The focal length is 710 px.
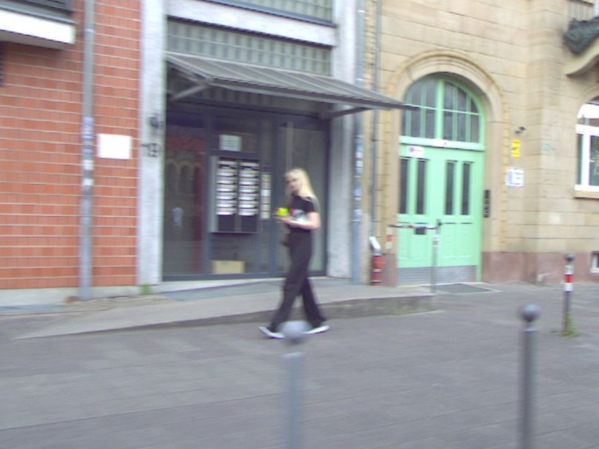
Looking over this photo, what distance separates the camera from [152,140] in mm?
9412

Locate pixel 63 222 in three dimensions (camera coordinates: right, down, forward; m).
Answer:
(-2.96, -0.02, 8.80)

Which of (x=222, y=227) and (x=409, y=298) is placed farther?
(x=222, y=227)

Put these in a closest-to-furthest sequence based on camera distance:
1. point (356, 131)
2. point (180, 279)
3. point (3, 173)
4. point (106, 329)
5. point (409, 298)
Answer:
point (106, 329), point (3, 173), point (409, 298), point (180, 279), point (356, 131)

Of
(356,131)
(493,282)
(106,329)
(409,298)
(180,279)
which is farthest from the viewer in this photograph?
(493,282)

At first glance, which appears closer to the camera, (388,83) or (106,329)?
(106,329)

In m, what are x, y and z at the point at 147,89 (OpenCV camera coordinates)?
(-2.03, -1.73, 9.40)

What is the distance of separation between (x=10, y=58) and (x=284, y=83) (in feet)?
10.9

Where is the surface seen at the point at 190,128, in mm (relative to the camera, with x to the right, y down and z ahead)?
(-1858, -1557, 11930)

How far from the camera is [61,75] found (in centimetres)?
877

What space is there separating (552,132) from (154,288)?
819 centimetres

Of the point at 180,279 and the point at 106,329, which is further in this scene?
the point at 180,279

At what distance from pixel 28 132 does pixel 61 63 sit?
0.94 meters

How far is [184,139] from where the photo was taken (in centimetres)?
1193

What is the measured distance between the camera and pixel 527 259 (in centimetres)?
1364

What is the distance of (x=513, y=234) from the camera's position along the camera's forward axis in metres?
13.6

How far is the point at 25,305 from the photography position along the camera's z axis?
818 centimetres

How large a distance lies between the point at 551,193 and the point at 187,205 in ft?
22.3

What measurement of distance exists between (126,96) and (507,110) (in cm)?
738

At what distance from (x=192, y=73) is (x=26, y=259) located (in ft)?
9.85

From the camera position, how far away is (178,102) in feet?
32.8

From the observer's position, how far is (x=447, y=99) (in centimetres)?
1443

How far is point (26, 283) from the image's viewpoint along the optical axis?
8.57 m
